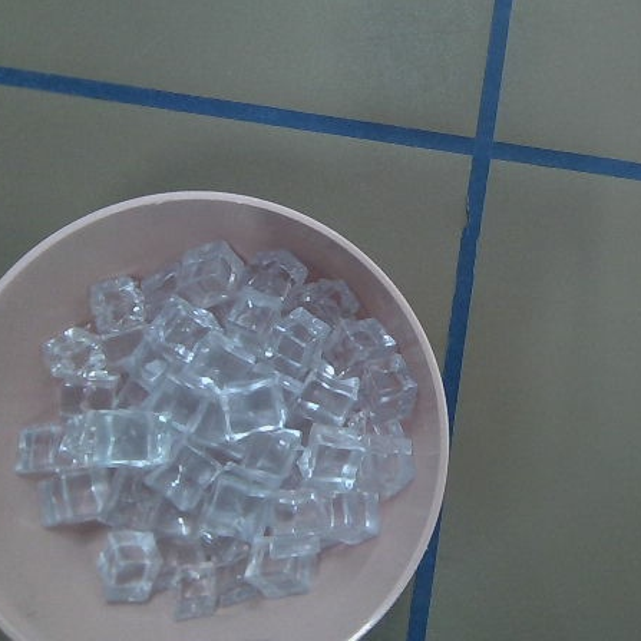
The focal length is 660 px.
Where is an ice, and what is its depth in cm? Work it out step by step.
Location: (128, 561)
Edge pixels: (129, 531), (129, 601)
Size in pixels = 601 − 531 = 70 px
Actual size ≈ 3.1 cm
Distance from the camera = focal length × actual size / size in pixels = 660 × 3.1 / 70 = 29.2 cm
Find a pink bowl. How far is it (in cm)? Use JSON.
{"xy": [30, 575], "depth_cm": 28.0}
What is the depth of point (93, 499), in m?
0.30
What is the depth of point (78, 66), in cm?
36.6
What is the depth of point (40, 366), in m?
0.31
